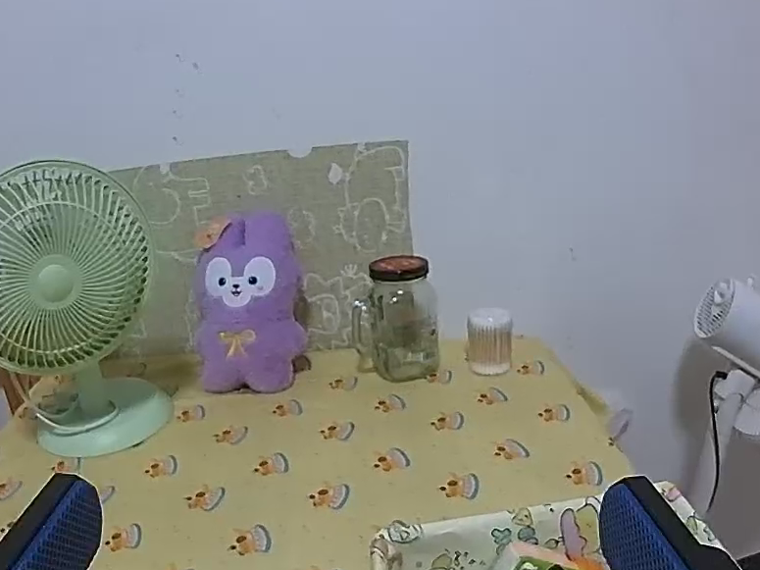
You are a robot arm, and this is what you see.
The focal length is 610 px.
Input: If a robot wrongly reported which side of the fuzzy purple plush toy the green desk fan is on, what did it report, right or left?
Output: right
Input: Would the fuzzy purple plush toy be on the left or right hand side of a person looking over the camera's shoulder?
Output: left
